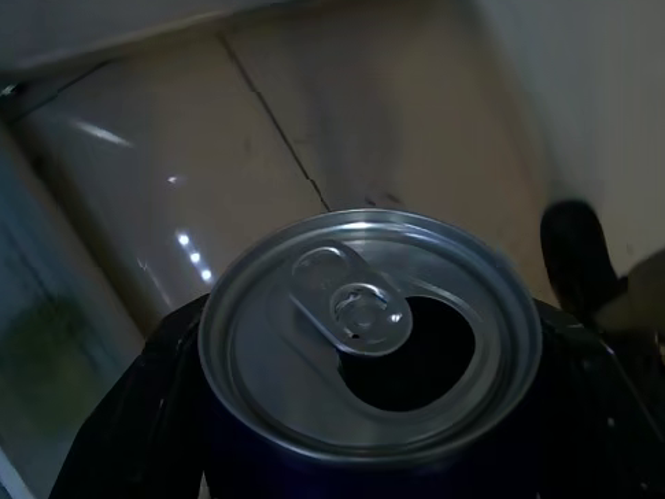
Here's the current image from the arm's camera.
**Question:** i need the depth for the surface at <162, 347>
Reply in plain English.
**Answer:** The z-distance from the camera to the surface at <162, 347> is 7.9cm.

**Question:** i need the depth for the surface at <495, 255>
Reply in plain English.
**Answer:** The z-distance from the camera to the surface at <495, 255> is 8.7cm.

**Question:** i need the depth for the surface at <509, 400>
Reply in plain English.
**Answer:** The z-distance from the camera to the surface at <509, 400> is 7.0cm.

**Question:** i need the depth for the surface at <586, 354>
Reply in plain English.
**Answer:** The z-distance from the camera to the surface at <586, 354> is 7.3cm.

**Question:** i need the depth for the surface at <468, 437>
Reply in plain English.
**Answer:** The z-distance from the camera to the surface at <468, 437> is 6.7cm.

